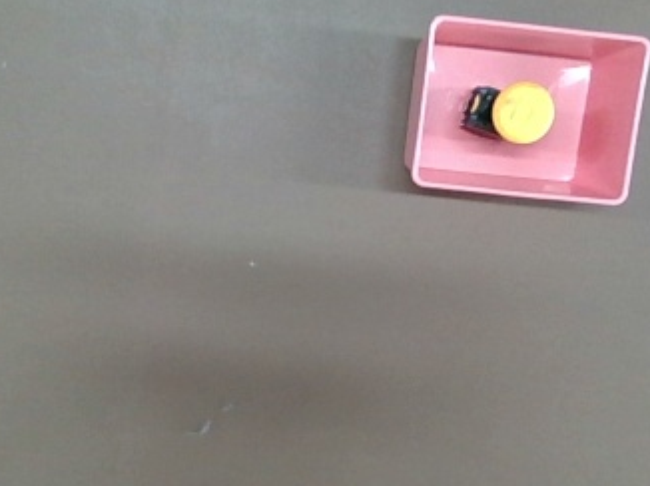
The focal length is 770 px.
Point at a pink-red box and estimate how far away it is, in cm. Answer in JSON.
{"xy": [591, 72], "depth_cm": 55.8}
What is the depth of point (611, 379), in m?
0.599
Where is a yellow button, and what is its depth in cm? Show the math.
Location: (525, 106)
Endpoints: (493, 112), (553, 112)
Span in pixels = 553 - 493 = 60 px
Actual span ≈ 3.7 cm
Depth = focal length · actual span / span in pixels = 770 · 3.7 / 60 = 47.5 cm
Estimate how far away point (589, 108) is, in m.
0.560
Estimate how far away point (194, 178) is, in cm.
56.9
